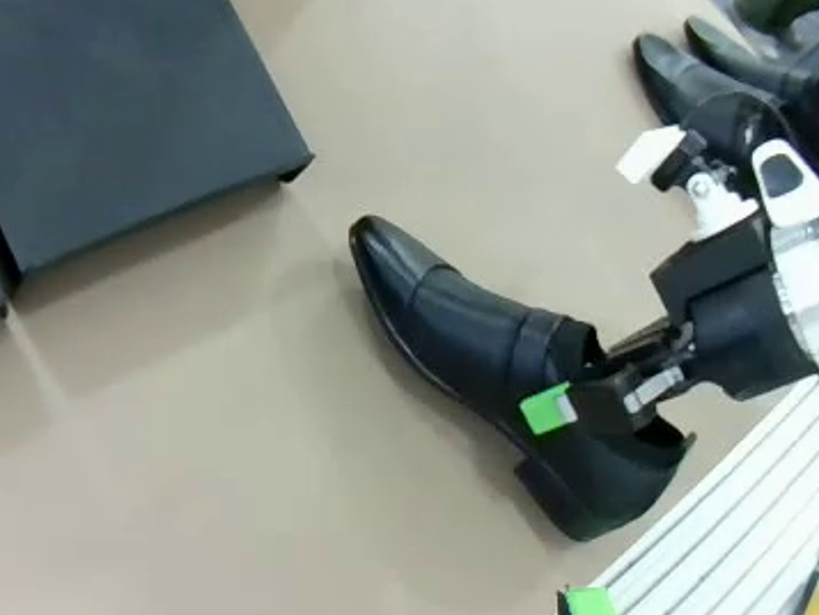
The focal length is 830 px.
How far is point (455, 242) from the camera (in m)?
0.636
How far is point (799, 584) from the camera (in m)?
0.781
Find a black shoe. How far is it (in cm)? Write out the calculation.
Pixel: (492, 349)
Edge pixels: (391, 223), (647, 508)
Span in pixels = sqrt((647 - 391)^2 + (508 - 223)^2) = 383 px
Actual span: about 25.3 cm
Distance from the camera = focal length * actual span / span in pixels = 830 * 25.3 / 383 = 54.8 cm
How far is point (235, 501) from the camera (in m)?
0.513
